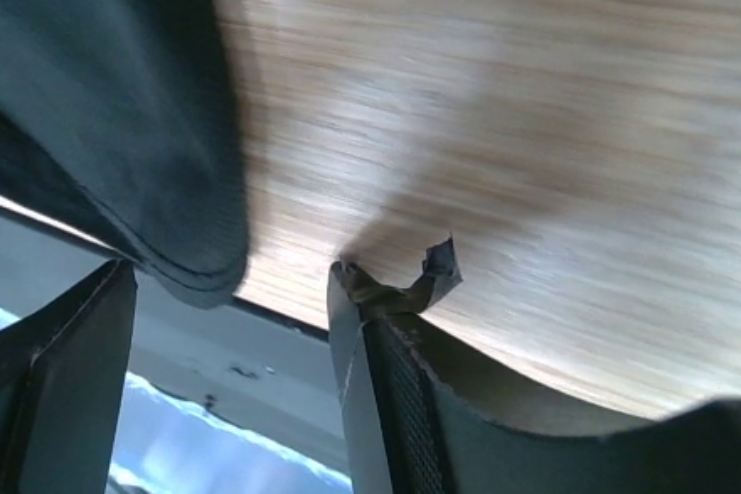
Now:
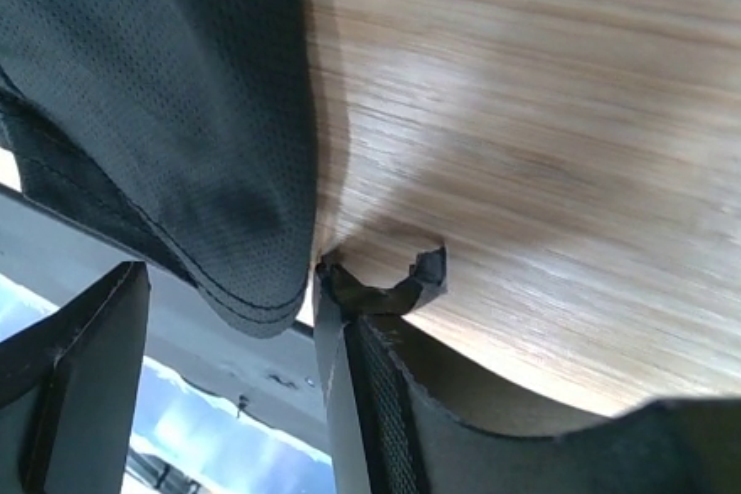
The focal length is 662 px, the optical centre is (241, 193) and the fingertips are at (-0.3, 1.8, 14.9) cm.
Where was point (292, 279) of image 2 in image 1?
[229, 241]
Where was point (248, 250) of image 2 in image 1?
[185, 217]
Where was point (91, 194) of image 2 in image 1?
[40, 179]
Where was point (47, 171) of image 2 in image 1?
out of view
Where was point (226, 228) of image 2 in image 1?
[163, 197]
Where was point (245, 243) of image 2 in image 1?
[181, 210]
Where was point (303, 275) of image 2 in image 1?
[242, 239]
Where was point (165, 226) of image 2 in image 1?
[110, 204]
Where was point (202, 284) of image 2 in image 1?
[147, 257]
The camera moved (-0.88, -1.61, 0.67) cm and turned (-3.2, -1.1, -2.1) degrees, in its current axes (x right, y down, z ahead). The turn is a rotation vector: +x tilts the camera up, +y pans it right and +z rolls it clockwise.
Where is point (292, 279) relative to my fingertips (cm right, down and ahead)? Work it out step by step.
Same point in image 1: (229, 241)
Lens distortion: small
Without the rotation = (229, 241) rotated by (3.2, 1.1, 2.1) degrees = (241, 204)
Disparity in y = 204 − 279 = -75 px
Pixels from centre = 204 − 193 = 11 px
Depth = (focal length × move down − pixels from centre × move ahead) ÷ disparity = (662 × (-1.61) − 11 × 0.67) ÷ (-75) = (-1065.82 − 7.37) ÷ (-75) = -1073.19 ÷ (-75) = 14.3 cm
Right of the camera = (x − centre x) × depth ÷ focal length = (292 − 241) × 14.3 ÷ 662 = 1.1 cm
Down from the camera = (y − centre y) × depth ÷ focal length = (279 − 193) × 14.3 ÷ 662 = 1.9 cm
From the fingertips = (right, down, depth) − fingertips = (1.1, 1.9, 14.3) − (-0.3, 1.8, 14.9) = (1.4, 0.1, -0.6) cm
Between the fingers? yes
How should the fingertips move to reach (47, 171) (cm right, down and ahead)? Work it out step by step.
Same point in image 1: out of view, so can't triangulate
Depth ≈ 15.7 cm
Right of the camera = (x − centre x) × depth ÷ focal length = (47 − 241) × 15.7 ÷ 662 = -4.6 cm
Down from the camera = (y − centre y) × depth ÷ focal length = (171 − 193) × 15.7 ÷ 662 = -0.5 cm
From the fingertips = (right, down, depth) − fingertips = (-4.6, -0.5, 15.7) − (-0.3, 1.8, 14.9) = (-4.3, -2.3, 0.8) cm
Between the fingers? no
